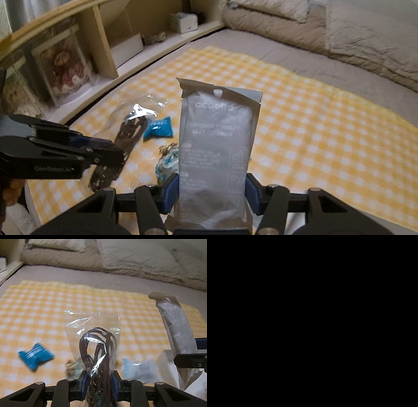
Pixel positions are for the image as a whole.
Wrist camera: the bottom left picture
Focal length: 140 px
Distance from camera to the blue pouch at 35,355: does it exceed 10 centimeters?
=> Yes.
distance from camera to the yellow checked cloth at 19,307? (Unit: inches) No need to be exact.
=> About 17 inches.
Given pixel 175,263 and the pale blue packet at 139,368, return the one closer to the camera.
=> The pale blue packet at 139,368.
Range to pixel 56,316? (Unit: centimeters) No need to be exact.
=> About 45 centimeters.
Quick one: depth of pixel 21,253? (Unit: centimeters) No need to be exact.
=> About 75 centimeters.
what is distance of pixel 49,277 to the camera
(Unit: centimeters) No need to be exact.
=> About 70 centimeters.
